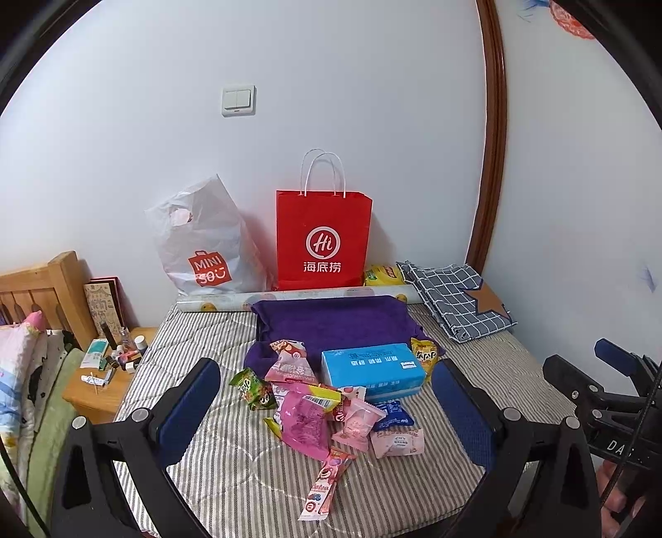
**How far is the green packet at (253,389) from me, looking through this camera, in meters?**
0.344 meters

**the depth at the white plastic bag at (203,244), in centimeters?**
51.8 centimeters

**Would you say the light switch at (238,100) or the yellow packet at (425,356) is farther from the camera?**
the light switch

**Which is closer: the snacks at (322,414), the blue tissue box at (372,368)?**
the snacks

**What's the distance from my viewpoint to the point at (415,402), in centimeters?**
37.8 centimeters

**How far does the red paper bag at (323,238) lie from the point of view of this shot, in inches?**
24.3 inches

